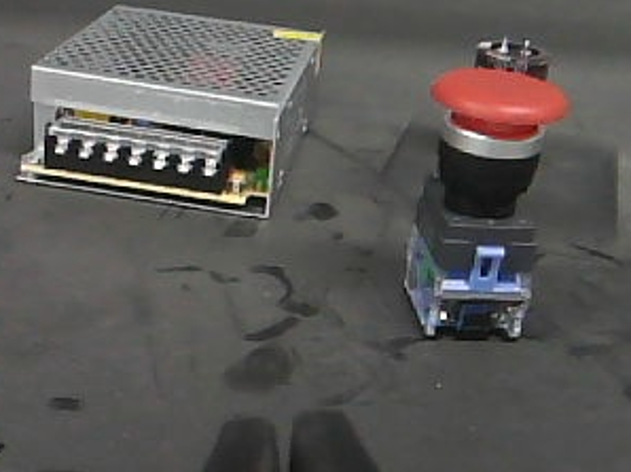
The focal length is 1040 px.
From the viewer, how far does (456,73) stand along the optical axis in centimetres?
31.1

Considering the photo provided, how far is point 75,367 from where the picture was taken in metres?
0.287

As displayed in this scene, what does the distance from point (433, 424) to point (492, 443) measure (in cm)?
1.6

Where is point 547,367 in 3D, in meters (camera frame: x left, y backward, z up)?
(-0.068, -0.313, -0.039)

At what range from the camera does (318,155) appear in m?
0.449

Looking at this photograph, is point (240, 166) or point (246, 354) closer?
point (246, 354)

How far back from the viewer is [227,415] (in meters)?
0.274

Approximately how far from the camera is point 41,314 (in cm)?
30.9

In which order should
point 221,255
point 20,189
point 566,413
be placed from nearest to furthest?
point 566,413, point 221,255, point 20,189

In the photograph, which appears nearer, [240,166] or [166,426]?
[166,426]

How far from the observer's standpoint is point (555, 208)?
0.424 m

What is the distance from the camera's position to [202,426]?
26.9cm

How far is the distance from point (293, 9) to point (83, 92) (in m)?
0.311

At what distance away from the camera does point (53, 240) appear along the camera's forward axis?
353 mm

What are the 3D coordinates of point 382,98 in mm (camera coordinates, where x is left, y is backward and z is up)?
(-33, -528, 69)

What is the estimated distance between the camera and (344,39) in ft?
2.047

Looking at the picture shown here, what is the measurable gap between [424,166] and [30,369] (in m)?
0.219

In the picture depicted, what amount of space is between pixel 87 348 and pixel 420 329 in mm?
101

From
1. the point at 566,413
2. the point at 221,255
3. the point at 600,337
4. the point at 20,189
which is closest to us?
the point at 566,413

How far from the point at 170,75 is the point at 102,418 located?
0.549ft

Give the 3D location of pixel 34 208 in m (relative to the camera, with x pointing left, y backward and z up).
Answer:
(0.101, -0.373, 0.010)

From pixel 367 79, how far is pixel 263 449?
463 millimetres
